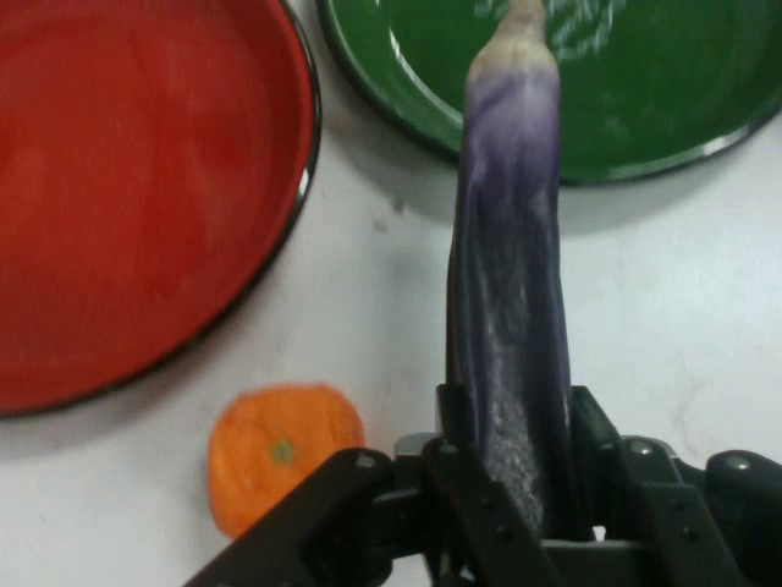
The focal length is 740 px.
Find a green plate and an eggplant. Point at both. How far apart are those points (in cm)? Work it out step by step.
Green plate: pixel (668, 80), depth ~ 33.3 cm
Eggplant: pixel (508, 361), depth ~ 17.0 cm
Gap in the image plane ~ 14.7 cm
Depth gap = 33.3 - 17.0 = 16.3 cm
Straight-line distance = sqrt(gap in the image plane**2 + depth gap**2) = sqrt(14.7**2 + 16.3**2) = 21.9 cm
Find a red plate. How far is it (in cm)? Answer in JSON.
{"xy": [161, 119], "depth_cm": 33.9}
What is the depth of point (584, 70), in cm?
33.6
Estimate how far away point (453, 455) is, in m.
0.13
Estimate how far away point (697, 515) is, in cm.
10.7
